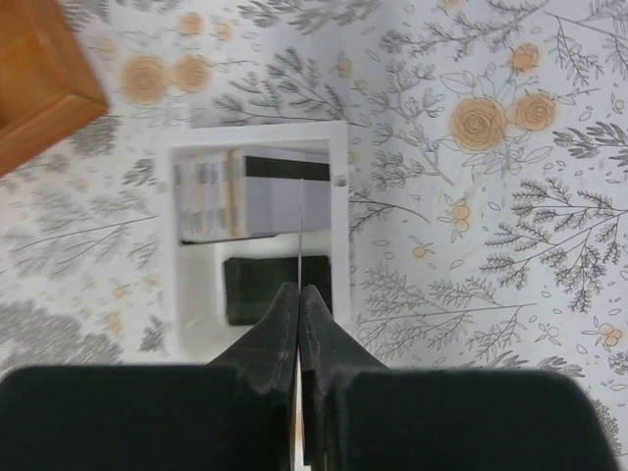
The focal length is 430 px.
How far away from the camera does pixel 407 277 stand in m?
0.328

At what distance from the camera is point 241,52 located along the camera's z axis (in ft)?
1.074

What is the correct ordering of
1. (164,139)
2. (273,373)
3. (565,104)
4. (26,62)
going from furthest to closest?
1. (26,62)
2. (565,104)
3. (164,139)
4. (273,373)

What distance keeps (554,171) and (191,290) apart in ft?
0.902

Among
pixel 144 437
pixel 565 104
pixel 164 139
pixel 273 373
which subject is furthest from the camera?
pixel 565 104

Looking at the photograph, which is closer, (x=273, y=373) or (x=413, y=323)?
(x=273, y=373)

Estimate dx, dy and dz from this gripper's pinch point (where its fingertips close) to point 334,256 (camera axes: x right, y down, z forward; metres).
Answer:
(0.018, -0.006, 0.131)

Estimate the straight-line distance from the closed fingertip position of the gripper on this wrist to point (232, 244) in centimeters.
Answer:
19.9

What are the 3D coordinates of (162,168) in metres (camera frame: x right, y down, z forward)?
(-0.094, -0.042, 0.261)

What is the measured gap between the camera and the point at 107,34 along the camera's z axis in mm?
337

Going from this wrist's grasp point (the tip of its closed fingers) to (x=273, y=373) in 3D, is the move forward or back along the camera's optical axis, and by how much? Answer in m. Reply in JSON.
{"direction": "back", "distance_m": 0.076}

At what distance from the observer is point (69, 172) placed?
0.349 m

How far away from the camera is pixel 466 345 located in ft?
1.074

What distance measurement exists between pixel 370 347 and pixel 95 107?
28.6 cm

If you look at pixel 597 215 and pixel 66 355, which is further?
pixel 66 355

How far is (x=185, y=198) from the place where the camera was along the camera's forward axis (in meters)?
0.266

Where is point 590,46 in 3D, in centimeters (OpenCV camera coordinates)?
(19.4, -13.3, 30.3)

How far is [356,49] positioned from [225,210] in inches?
6.34

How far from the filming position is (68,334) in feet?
1.184

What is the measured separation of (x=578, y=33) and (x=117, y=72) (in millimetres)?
348

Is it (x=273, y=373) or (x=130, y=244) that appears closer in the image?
(x=273, y=373)

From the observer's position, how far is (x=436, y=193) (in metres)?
0.321

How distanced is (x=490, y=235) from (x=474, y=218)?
0.018 m

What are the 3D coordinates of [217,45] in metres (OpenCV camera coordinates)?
(-0.075, -0.148, 0.329)

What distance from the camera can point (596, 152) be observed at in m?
0.308

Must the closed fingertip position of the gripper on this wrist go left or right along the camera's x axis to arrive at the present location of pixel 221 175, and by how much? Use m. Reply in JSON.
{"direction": "left", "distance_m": 0.053}

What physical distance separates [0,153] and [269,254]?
22.2 centimetres
